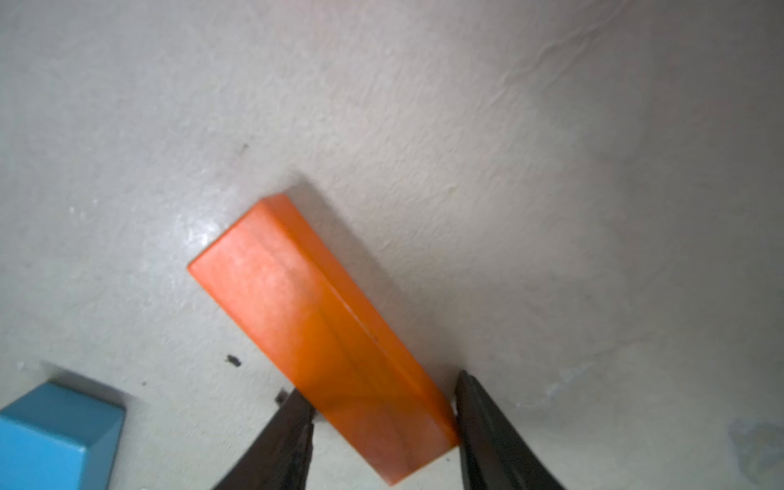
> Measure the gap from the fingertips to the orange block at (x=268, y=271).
approx. 5.9 centimeters
